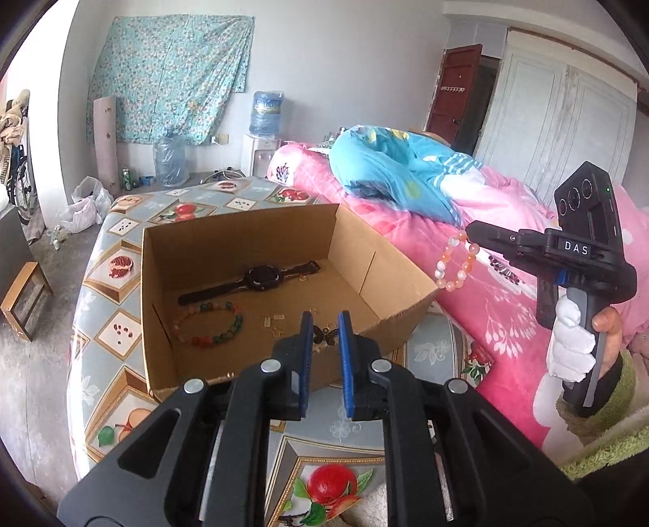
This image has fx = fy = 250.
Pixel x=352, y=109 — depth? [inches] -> 85.6 inches.
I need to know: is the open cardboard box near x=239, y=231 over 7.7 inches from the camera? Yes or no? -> Yes.
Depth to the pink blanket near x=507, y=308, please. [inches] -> 15.2 inches.
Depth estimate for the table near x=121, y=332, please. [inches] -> 9.3 inches.
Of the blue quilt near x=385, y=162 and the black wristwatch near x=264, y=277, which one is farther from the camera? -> The blue quilt.
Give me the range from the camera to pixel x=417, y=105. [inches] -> 96.9 inches.
